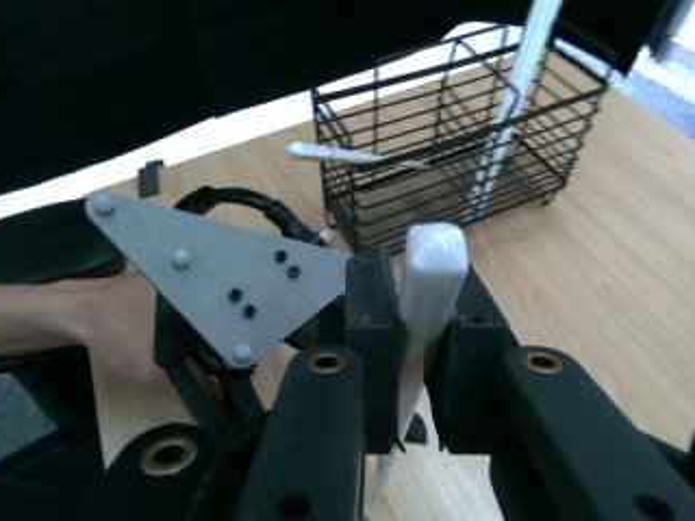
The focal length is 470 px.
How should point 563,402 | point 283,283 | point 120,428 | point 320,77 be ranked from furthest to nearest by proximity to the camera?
1. point 320,77
2. point 120,428
3. point 283,283
4. point 563,402

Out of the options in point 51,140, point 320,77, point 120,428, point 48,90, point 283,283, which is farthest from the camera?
point 320,77

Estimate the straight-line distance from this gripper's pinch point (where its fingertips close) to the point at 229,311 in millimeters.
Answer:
78

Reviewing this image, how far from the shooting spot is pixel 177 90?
1194 mm

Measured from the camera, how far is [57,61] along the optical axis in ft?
3.301

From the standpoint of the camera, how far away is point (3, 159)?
43.19 inches

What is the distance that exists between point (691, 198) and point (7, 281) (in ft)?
1.945

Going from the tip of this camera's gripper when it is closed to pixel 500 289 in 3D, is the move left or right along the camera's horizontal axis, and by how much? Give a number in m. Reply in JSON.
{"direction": "right", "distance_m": 0.111}

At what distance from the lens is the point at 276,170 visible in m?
0.486

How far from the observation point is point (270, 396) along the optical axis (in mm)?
337

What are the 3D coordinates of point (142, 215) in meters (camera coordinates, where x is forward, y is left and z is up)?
(0.159, 0.068, 0.015)

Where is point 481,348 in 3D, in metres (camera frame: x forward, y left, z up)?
(0.076, -0.022, -0.014)

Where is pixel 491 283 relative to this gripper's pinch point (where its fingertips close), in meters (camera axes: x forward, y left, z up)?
(0.270, -0.106, -0.012)

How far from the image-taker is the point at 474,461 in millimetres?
299

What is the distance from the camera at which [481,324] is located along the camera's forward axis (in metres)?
0.076

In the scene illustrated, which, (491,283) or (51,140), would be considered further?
(51,140)

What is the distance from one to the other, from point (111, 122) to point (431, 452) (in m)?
1.162

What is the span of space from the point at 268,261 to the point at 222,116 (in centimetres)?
125.0

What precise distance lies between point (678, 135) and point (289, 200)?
1.339ft

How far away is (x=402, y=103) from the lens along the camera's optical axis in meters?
0.544

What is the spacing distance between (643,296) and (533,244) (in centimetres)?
9.4

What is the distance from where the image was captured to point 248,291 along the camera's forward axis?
0.559ft

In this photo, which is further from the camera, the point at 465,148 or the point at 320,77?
the point at 320,77

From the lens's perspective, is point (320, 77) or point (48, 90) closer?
point (48, 90)

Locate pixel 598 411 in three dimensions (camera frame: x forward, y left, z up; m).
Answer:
(0.059, -0.032, -0.019)

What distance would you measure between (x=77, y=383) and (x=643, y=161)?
60.3cm

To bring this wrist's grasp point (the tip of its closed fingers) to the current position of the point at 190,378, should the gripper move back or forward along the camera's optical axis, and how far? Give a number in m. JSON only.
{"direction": "forward", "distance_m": 0.091}
